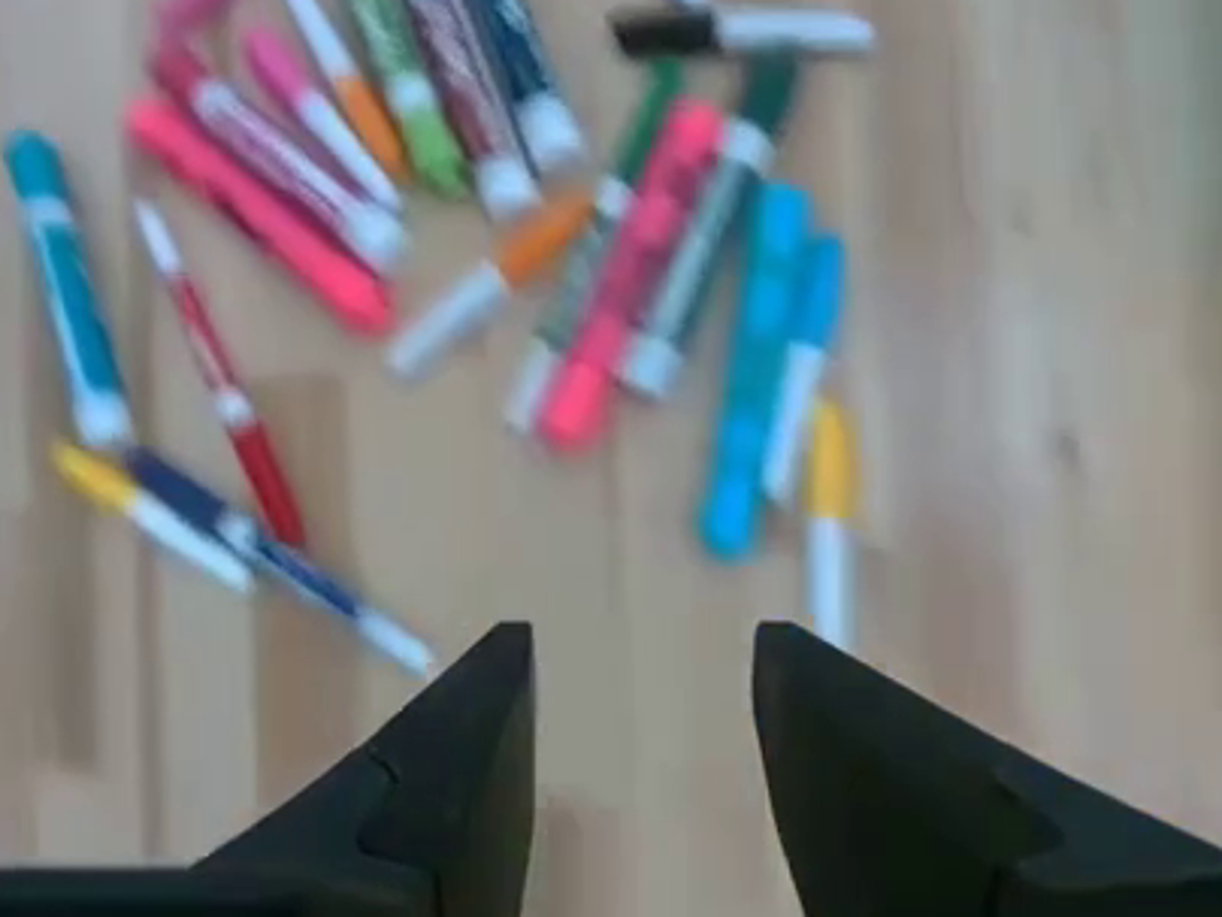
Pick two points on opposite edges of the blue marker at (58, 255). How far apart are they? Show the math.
True size ~ 12.5 cm
Opposite edges: (25, 132), (111, 450)
Size in the image = sqrt((111 - 25)**2 + (450 - 132)**2) = 329 px
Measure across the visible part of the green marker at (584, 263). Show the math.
True size ~ 13.7 cm
Opposite edges: (514, 427), (671, 60)
Size in the image = sqrt((671 - 514)**2 + (427 - 60)**2) = 399 px
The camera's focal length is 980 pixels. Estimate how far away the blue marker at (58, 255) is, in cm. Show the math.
Distance = focal length * true size / size in the image = 980 * 12.5 / 329 = 37.2 cm
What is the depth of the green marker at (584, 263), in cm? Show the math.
Distance = focal length * true size / size in the image = 980 * 13.7 / 399 = 33.6 cm
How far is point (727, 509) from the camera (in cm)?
31.5
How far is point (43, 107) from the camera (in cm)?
37.2
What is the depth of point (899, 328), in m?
0.322
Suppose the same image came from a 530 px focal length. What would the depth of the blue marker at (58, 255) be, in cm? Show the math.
Distance = focal length * true size / size in the image = 530 * 12.5 / 329 = 20.1 cm
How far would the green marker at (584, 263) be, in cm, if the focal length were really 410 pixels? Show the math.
Distance = focal length * true size / size in the image = 410 * 13.7 / 399 = 14.1 cm
